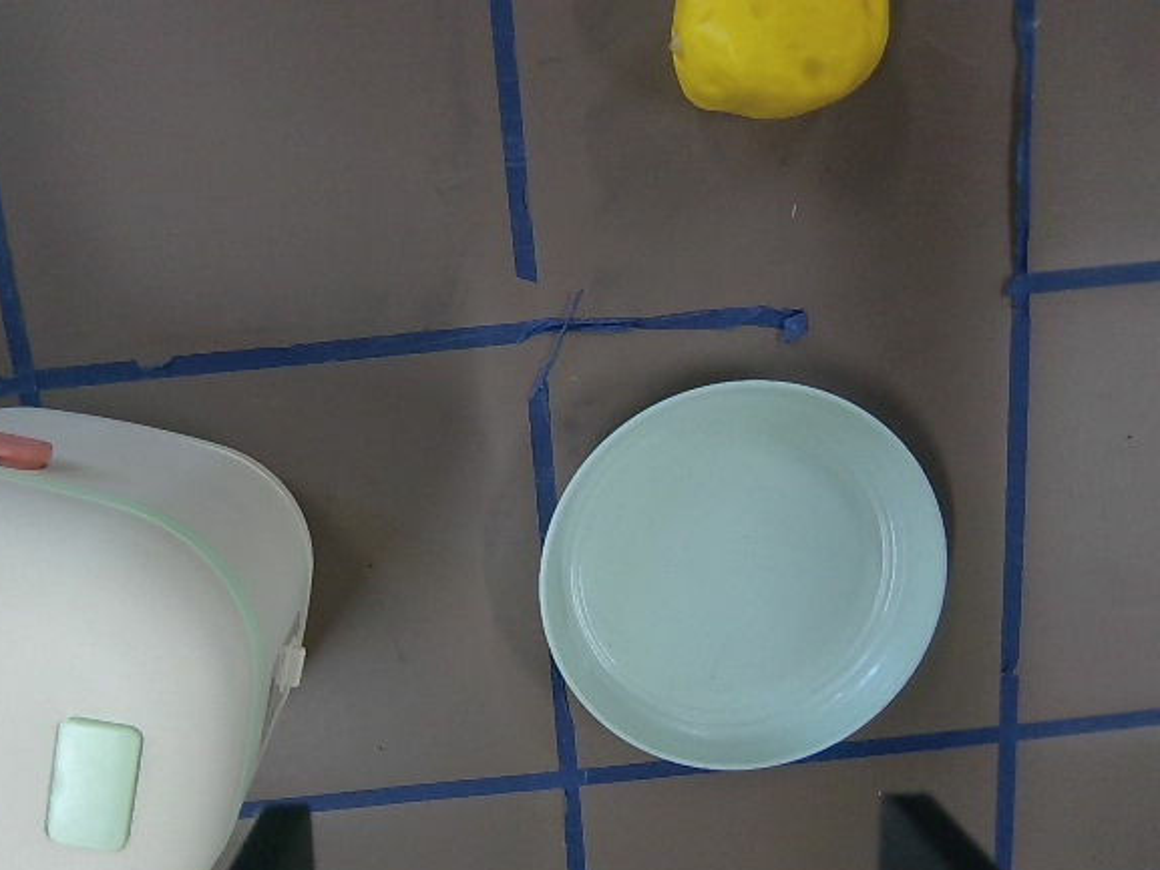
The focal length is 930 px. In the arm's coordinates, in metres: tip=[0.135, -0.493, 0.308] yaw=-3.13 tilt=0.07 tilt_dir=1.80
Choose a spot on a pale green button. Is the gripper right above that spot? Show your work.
Pale green button: pixel (99, 754)
Where the gripper would land: (537, 499)
Gap right in the picture ≈ -0.144 m
Gap up in the picture ≈ -0.045 m
Picture right, in the arm's axes = (cos(yaw), sin(yaw)) = (cos(-3.13), sin(-3.13)) = (-1.000, -0.012)
Picture up, in the arm's axes = (-sin(yaw), cos(yaw)) = (0.012, -1.000)
Move = gap right × picture right + gap up × picture up = -0.144 × (-1.000, -0.012) + (-0.045) × (0.012, -1.000) = (0.143, 0.047) m
Goal = tip + move = (0.135, -0.493) + (0.143, 0.047) = (0.278, -0.446) m
Length of the move = √(0.143² + 0.047²) = 0.151 m
Lined up (within 0.02 m)? 0.151 ≥ 0.02, so no
